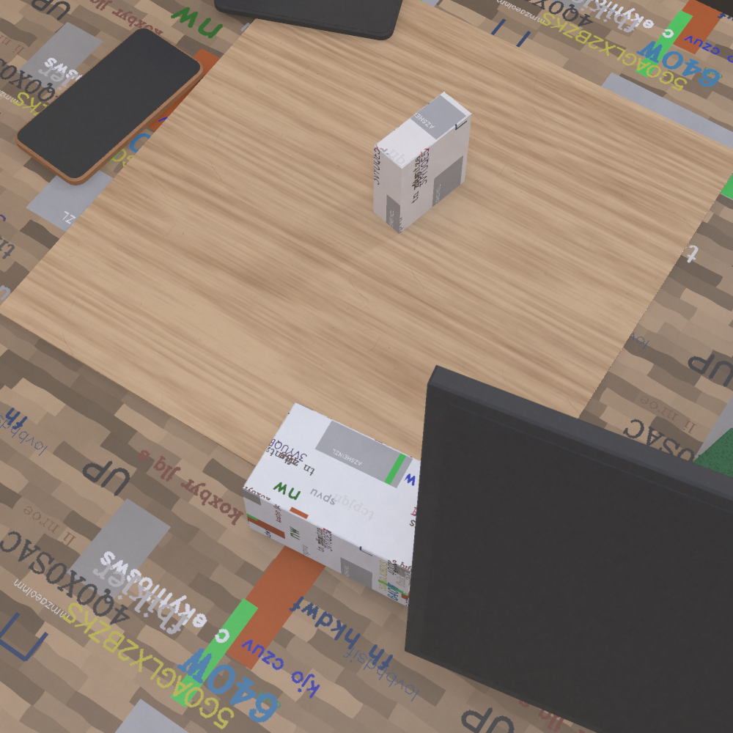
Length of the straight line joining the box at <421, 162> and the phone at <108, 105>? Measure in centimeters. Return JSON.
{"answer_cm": 26.9}

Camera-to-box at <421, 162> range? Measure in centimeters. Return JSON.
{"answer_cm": 97.7}

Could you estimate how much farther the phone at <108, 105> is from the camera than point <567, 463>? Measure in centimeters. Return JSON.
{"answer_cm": 60.4}

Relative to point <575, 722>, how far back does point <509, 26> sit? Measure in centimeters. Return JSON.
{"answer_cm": 40.7}

